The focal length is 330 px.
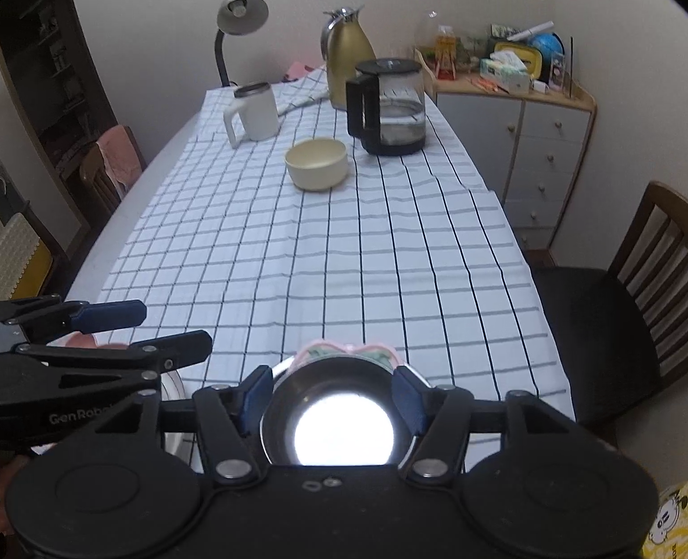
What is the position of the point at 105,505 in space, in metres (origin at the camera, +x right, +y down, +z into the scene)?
(-0.040, 0.037, 0.035)

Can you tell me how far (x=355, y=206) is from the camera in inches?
21.30

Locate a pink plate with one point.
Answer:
[347, 349]

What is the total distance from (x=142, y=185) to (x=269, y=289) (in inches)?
21.74

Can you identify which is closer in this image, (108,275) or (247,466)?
(247,466)

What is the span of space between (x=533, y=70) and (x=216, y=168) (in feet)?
3.52

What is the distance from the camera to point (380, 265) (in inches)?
17.84

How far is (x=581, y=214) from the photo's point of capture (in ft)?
3.43

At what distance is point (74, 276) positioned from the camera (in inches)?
65.44

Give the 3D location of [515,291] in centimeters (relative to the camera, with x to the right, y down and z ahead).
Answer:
(22.7, 1.4, 40.1)

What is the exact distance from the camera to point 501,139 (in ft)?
3.11

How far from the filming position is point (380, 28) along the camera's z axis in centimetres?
93.1

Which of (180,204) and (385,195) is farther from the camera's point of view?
(180,204)

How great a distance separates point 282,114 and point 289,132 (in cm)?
13.8

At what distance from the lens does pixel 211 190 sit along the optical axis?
63.2cm

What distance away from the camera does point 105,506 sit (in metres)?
0.04

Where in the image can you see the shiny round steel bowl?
[341, 420]

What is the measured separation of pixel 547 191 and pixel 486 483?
1.35 m

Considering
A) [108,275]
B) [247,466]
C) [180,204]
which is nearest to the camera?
[247,466]
